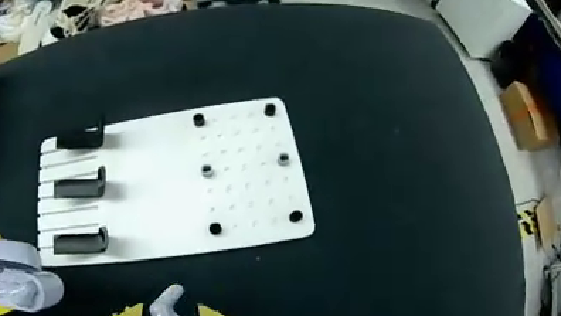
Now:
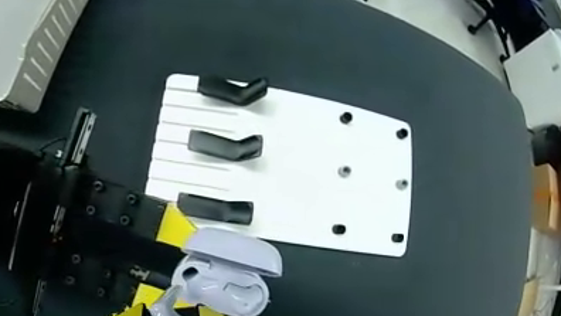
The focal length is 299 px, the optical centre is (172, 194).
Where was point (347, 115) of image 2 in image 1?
[198, 116]
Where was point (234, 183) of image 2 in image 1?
[103, 216]
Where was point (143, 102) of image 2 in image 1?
[27, 171]
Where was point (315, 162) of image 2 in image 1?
[175, 171]
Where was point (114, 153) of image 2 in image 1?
[14, 218]
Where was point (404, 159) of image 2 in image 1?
[280, 134]
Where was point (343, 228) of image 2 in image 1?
[218, 226]
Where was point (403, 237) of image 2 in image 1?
[302, 213]
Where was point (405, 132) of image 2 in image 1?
[274, 107]
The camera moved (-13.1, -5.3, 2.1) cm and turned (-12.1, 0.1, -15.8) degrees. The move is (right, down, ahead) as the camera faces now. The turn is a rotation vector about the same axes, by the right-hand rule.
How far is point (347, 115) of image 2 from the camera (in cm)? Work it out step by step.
Same point in image 1: (198, 116)
Lens distortion: too large to triangulate
Depth: about 27.3 cm
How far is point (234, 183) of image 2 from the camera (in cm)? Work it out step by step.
Same point in image 1: (103, 216)
Lens distortion: small
Corrected for the turn = (103, 216) rotated by (12.1, -0.1, 15.8) degrees = (107, 133)
Parallax in x = 107 - 234 = -127 px
Pixels from centre = 107 - 172 = -65 px
Depth = (focal length * move right - pixels from centre * move ahead) / parallax = (299 * (-13.1) - (-65) * 2.1) / (-127) = (-3916.9 - (-136.5)) / (-127) = -3780.4 / (-127) = 29.8 cm
